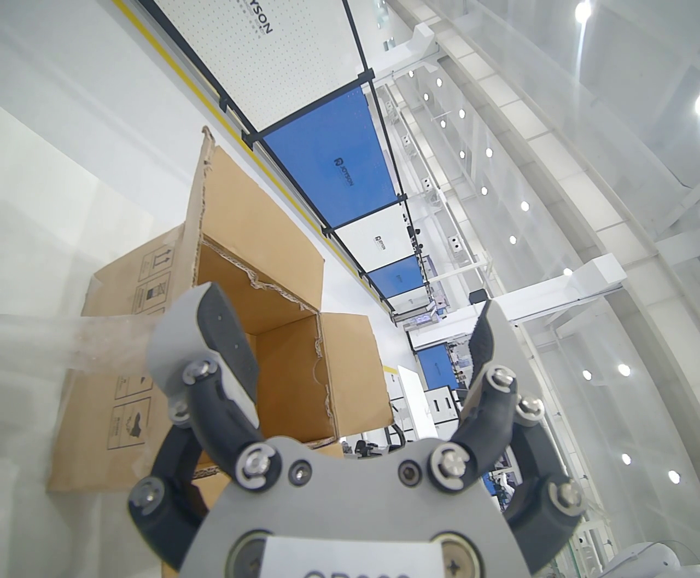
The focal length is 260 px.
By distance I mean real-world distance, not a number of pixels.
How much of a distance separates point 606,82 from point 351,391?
6051 millimetres

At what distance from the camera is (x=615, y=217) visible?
14.484ft

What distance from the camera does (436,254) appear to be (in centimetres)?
688.1

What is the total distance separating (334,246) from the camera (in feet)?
11.640

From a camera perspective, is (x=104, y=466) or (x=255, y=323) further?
(x=255, y=323)

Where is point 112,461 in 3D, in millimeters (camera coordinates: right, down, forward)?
(-184, 130, 182)

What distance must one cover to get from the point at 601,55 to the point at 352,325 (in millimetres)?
5955

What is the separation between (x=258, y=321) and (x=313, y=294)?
122mm

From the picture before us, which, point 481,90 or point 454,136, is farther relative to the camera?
point 454,136

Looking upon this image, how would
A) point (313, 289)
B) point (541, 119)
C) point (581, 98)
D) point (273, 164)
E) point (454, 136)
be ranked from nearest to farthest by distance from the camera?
point (313, 289)
point (273, 164)
point (581, 98)
point (541, 119)
point (454, 136)

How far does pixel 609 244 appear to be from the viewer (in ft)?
14.387

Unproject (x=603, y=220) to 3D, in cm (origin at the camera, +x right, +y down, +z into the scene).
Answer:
(447.5, -123.3, 446.0)

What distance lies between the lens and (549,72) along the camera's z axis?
4425 millimetres

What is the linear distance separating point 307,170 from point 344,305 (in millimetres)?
1590

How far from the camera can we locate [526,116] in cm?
518.8

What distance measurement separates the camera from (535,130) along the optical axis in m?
5.087

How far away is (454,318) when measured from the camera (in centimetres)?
601.6

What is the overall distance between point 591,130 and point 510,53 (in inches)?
94.79

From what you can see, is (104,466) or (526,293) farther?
(526,293)

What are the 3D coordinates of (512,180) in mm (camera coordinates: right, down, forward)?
(3594, -2480, 5867)

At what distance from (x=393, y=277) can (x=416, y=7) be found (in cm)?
751.4

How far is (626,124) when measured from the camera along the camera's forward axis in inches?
142.31

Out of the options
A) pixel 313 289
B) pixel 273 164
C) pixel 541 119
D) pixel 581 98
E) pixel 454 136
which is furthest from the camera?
pixel 454 136
